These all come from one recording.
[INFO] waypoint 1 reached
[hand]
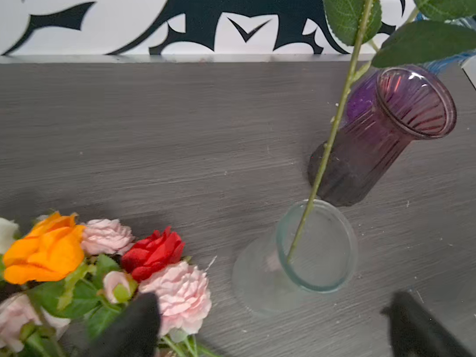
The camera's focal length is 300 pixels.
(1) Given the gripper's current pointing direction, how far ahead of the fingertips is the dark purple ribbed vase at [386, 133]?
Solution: 9.5 inches.
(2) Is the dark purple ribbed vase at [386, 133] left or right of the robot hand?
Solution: Right.
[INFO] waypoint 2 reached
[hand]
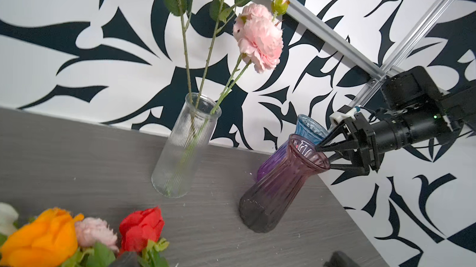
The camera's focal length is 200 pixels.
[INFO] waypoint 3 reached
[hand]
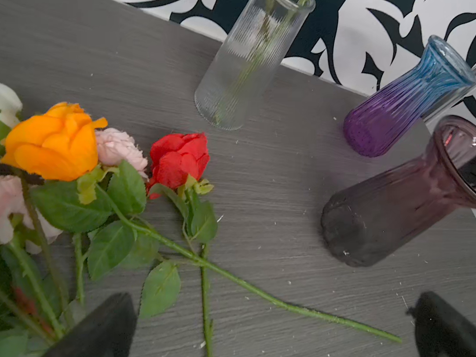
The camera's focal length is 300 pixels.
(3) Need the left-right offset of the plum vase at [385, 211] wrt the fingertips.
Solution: 5.5 inches to the right.
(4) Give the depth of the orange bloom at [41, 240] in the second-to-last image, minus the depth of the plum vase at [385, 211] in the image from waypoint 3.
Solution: -5.5 inches.
